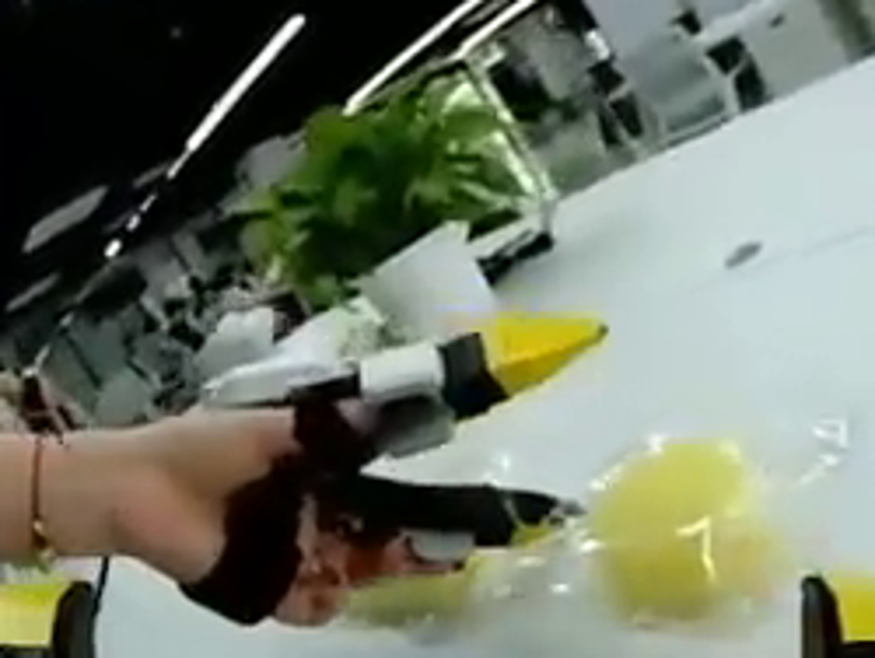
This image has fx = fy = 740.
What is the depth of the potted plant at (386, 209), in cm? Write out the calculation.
Physical span: about 27.1 cm
Endpoints: (364, 288), (423, 83)
Apparent span = sqrt((423 - 364)^2 + (288 - 83)^2) = 213 px
Distance from the camera = focal length * physical span / apparent span = 740 * 27.1 / 213 = 94.2 cm
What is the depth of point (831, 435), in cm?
30.5
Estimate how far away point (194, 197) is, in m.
5.303
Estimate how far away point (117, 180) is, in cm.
515.8
